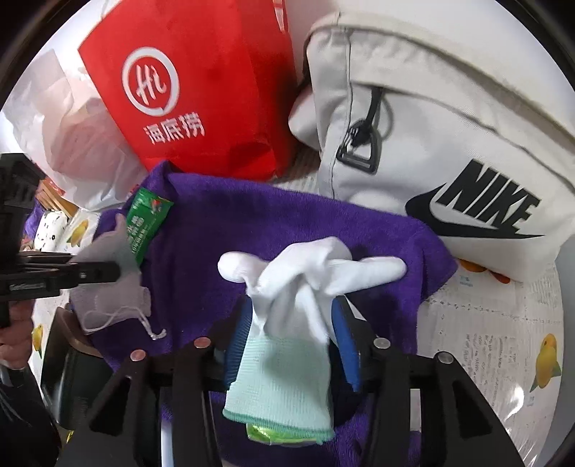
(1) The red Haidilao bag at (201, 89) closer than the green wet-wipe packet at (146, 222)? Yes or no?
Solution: yes
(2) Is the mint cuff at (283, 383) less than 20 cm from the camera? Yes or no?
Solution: yes
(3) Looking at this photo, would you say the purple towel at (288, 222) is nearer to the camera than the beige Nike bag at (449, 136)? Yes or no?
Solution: no
